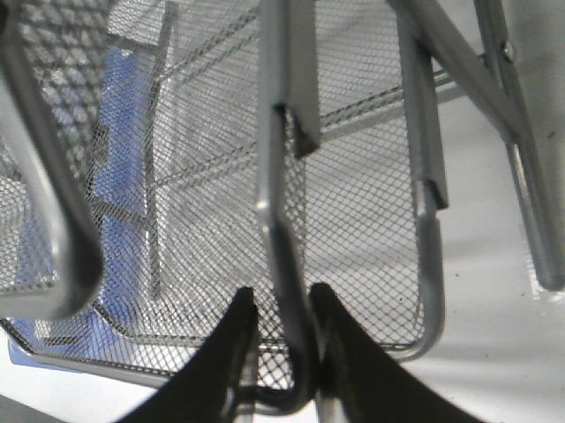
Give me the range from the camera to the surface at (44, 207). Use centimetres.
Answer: 6.1 cm
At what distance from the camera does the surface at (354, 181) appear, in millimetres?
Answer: 230 mm
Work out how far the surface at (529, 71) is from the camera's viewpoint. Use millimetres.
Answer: 182 mm
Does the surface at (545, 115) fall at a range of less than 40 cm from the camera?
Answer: Yes
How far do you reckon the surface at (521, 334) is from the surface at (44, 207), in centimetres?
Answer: 17.2 cm
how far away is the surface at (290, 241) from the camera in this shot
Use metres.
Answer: 0.077 m
